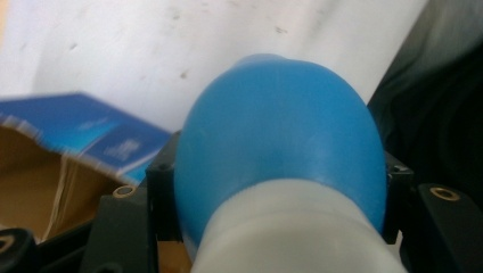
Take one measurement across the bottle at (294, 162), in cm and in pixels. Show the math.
Real size ≈ 6.2 cm
Edge pixels: (176, 164), (384, 162)
Size in pixels = √((384 − 176)² + (164 − 162)²) = 208 px
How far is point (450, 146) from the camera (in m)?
0.376
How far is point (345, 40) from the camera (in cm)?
33.3
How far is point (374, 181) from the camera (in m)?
0.070
